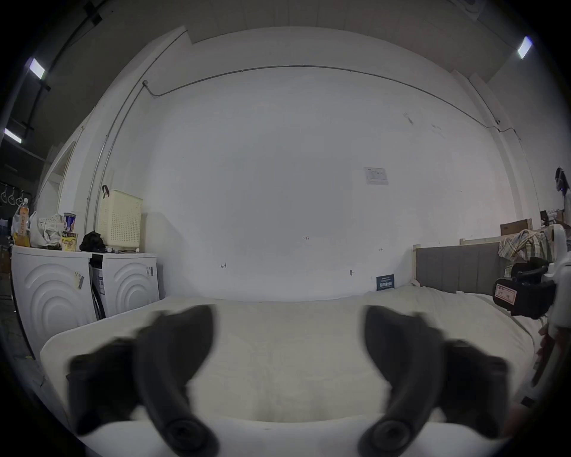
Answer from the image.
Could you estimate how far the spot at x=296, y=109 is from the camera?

approx. 1.44 m

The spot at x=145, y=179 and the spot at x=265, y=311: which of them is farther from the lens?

the spot at x=145, y=179

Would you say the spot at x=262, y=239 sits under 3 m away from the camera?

yes

